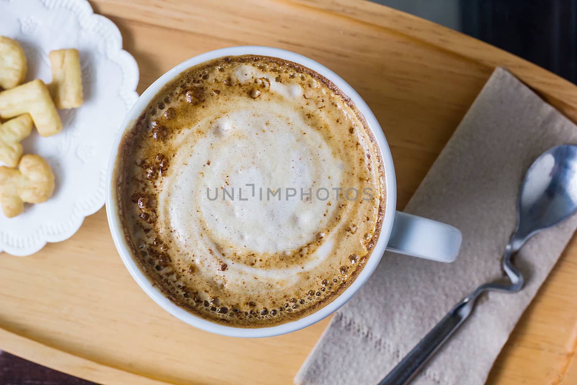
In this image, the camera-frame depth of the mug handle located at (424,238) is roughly 8.0 in.
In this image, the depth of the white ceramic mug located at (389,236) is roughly 7.9 in.
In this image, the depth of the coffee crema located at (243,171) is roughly 8.1 in.
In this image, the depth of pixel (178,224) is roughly 8.1 in.
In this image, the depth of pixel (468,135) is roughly 9.5 in.
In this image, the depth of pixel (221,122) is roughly 8.2 in.
